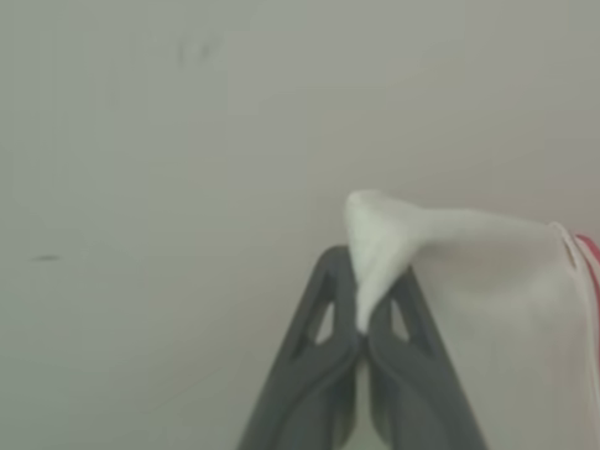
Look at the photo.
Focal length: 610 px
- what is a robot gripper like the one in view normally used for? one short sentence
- it's used for grabbing and holding things.
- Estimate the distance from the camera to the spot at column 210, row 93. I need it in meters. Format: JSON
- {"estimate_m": 0.332}
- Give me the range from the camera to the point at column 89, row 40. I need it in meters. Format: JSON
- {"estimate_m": 0.316}
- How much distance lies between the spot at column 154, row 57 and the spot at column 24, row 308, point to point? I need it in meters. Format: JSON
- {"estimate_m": 0.164}
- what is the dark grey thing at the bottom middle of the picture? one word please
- gripper
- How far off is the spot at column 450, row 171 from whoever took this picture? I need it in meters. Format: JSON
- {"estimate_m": 0.365}
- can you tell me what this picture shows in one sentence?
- a dark grey gripper is pinching a piece of white fabric with a bit of red at its right edge, over a plain pale surface with a few faint marks.
